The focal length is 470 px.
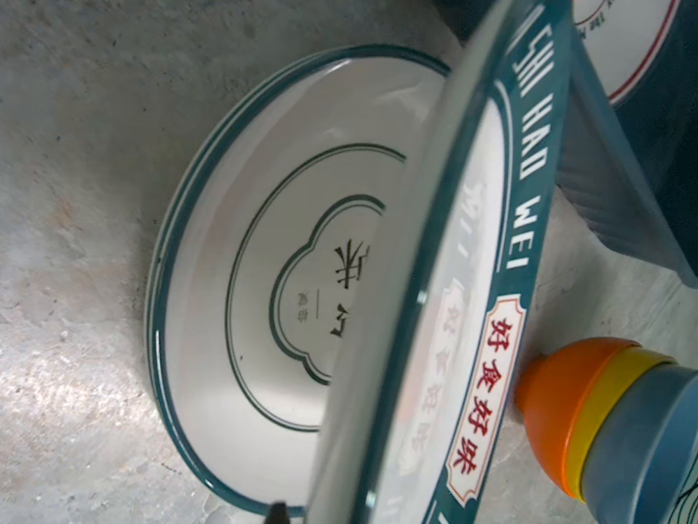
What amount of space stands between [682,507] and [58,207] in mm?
881

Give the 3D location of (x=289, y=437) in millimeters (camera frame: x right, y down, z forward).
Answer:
(-30, 78, 223)

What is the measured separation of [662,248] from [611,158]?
0.10 m

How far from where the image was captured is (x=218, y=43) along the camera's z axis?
17.1 cm

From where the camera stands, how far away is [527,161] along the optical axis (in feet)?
0.56

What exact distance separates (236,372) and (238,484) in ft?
0.15

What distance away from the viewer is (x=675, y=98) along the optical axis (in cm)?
41.7

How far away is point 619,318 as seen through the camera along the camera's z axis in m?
0.48

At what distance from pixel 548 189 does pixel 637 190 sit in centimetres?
8.7

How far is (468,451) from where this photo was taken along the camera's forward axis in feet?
0.70

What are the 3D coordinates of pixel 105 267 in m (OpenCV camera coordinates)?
(-0.090, 0.002, 0.164)

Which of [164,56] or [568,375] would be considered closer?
[164,56]

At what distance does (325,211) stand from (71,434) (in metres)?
0.13

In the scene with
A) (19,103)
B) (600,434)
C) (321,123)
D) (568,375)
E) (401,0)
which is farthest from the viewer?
(568,375)

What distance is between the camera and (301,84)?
0.545 feet

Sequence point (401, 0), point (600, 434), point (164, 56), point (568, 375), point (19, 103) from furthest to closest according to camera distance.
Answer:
point (568, 375)
point (600, 434)
point (401, 0)
point (164, 56)
point (19, 103)

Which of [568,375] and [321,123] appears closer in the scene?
[321,123]

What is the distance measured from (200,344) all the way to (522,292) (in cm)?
14.3

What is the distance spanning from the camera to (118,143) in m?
0.16

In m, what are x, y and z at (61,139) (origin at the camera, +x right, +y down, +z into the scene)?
(-0.095, -0.038, 0.145)

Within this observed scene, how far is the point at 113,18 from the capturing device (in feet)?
0.48

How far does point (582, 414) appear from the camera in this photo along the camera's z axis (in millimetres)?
323

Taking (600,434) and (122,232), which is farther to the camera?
(600,434)
